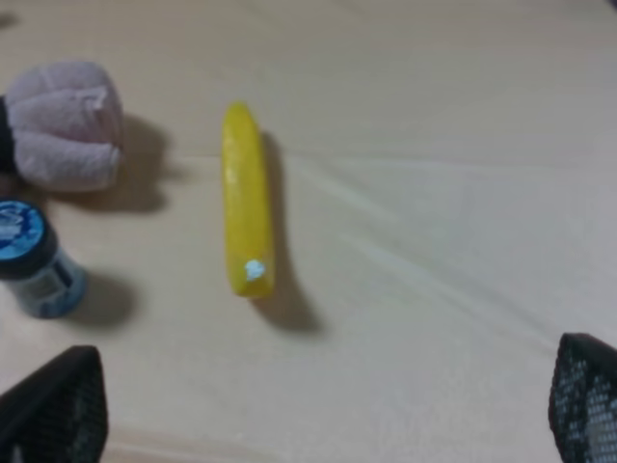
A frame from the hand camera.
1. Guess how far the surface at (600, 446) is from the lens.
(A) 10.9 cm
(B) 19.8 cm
A
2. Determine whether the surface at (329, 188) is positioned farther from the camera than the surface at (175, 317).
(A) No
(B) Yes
B
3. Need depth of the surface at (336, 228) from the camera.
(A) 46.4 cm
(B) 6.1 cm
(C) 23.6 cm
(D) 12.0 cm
A
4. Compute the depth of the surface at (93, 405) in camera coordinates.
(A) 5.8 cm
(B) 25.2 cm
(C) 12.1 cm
C
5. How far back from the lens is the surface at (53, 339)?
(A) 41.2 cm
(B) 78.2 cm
A
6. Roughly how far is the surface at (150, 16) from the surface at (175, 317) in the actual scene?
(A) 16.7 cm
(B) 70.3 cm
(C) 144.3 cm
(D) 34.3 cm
D
